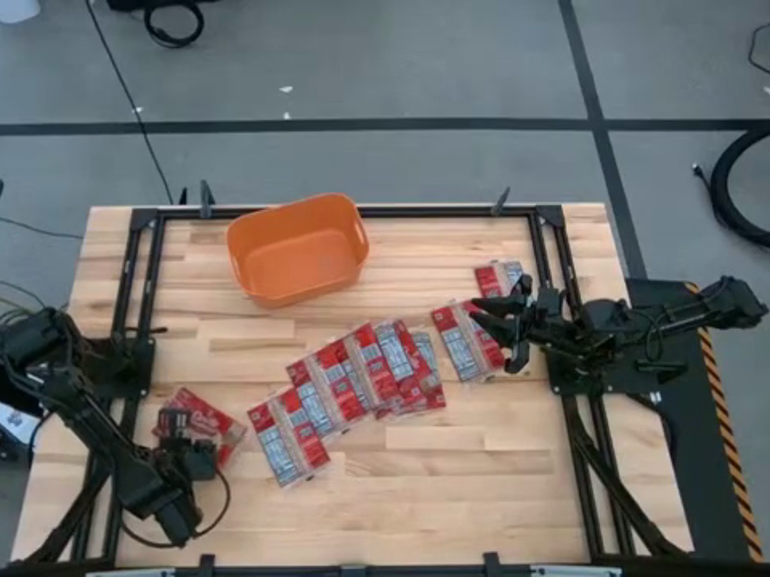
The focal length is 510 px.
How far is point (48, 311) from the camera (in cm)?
67.3
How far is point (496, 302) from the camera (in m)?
0.868
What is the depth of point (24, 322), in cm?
65.5
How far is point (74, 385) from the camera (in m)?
0.637
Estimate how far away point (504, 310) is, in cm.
88.3
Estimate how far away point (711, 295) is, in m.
0.845
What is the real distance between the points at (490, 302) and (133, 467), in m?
0.605
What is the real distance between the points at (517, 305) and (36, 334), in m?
0.725
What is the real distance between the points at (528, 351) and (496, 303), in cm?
11.0
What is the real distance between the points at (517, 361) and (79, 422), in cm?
62.7
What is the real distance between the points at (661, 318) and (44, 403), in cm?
93.0
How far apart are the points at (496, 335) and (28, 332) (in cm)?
69.1
